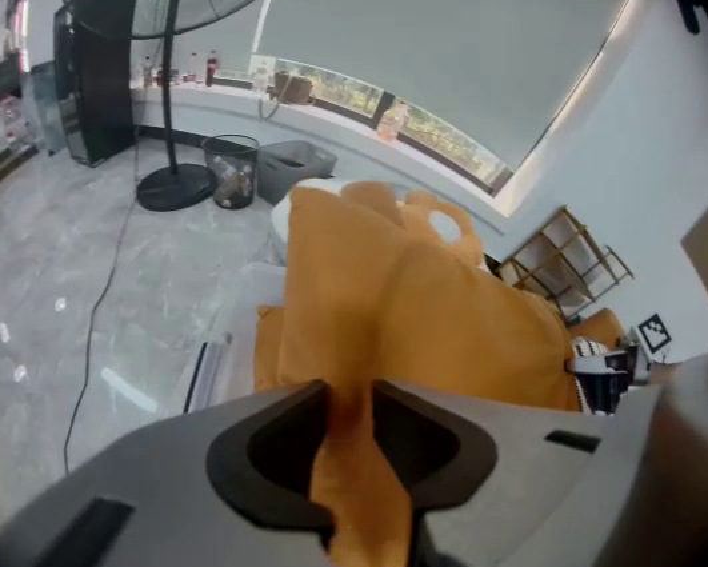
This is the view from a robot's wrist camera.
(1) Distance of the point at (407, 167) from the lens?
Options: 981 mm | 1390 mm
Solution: 981 mm
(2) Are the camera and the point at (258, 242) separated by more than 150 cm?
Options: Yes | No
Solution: No
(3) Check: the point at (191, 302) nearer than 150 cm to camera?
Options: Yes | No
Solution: Yes
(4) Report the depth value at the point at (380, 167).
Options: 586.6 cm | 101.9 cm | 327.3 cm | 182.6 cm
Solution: 101.9 cm
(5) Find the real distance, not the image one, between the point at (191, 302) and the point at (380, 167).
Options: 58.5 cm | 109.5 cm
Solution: 109.5 cm
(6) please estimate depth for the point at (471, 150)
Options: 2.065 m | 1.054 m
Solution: 1.054 m
